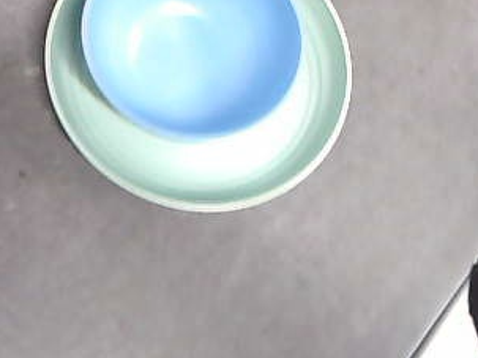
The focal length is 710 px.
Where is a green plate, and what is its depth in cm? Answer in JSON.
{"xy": [243, 169], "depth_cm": 46.8}
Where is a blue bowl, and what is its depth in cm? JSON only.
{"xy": [190, 27], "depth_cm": 49.0}
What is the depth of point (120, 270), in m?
0.436
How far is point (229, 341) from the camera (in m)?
0.433
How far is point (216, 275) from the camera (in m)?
0.445
